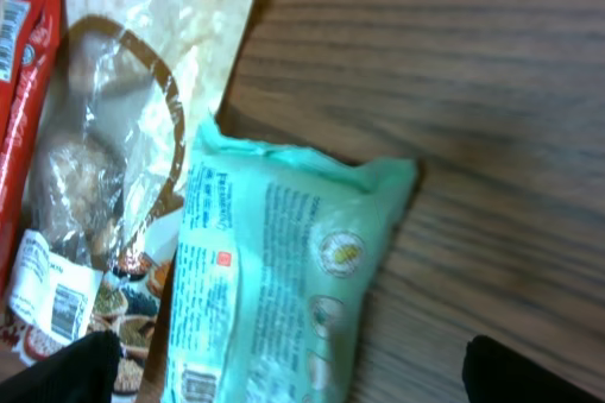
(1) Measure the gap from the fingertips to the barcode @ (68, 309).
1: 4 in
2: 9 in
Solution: 1
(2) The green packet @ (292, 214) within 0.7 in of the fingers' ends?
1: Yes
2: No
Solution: 2
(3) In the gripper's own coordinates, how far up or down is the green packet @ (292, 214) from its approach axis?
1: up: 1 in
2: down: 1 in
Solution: 1
